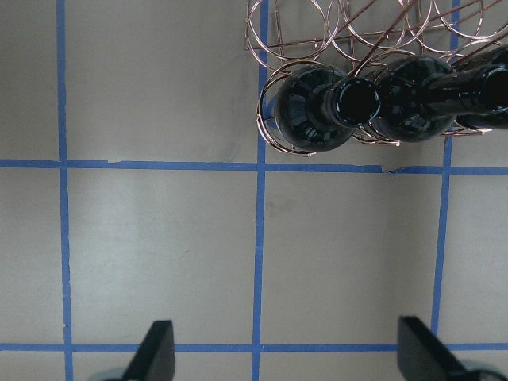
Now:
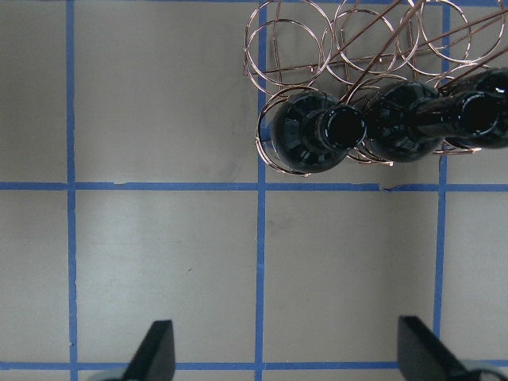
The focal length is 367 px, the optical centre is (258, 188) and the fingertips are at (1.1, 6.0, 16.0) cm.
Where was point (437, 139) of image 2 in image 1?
[450, 117]
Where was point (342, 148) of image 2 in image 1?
[354, 124]
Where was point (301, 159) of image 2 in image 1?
[305, 137]
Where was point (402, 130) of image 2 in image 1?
[413, 107]
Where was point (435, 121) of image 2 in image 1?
[451, 97]
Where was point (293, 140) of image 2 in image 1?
[298, 116]
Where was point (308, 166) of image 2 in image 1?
[312, 144]
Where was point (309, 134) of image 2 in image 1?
[315, 110]
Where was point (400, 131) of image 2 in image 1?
[411, 108]
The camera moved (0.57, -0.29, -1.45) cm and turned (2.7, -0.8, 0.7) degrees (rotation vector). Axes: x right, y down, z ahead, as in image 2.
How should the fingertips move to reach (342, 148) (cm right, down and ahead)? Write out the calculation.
In image 1: (354, 124)
Lens distortion: small
With the camera's turn undone = (354, 124) rotated by (-2.7, 0.8, -0.7) degrees = (358, 140)
Disparity in x = 358 - 342 = 16 px
Pixels from centre = 358 - 258 = 100 px
Depth = (focal length * move right - pixels from centre * move ahead) / disparity = (367 * 0.57 - 100 * (-1.45)) / 16 = (209.19 - (-145)) / 16 = 354.19 / 16 = 22.1 cm
Right of the camera = (x - centre x) * depth / focal length = (342 - 258) * 22.1 / 367 = 5.1 cm
Down from the camera = (y - centre y) * depth / focal length = (148 - 188) * 22.1 / 367 = -2.4 cm
From the fingertips = (right, down, depth) - fingertips = (5.1, -2.4, 22.1) - (1.1, 6.0, 16.0) = (4.0, -8.4, 6.1) cm
Between the fingers? no
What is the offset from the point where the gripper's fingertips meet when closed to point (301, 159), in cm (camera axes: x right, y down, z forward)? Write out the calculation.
In image 1: (305, 137)
Lens distortion: small
With the camera's turn undone = (305, 137) rotated by (-2.7, 0.8, -0.7) degrees = (309, 154)
Disparity in x = 309 - 301 = 8 px, too small to triangulate
Estimated depth ≈ 30.1 cm
Right of the camera = (x - centre x) * depth / focal length = (301 - 258) * 30.1 / 367 = 3.5 cm
Down from the camera = (y - centre y) * depth / focal length = (159 - 188) * 30.1 / 367 = -2.4 cm
From the fingertips = (right, down, depth) - fingertips = (3.5, -2.4, 30.1) - (1.1, 6.0, 16.0) = (2.4, -8.4, 14.1) cm
Between the fingers? no
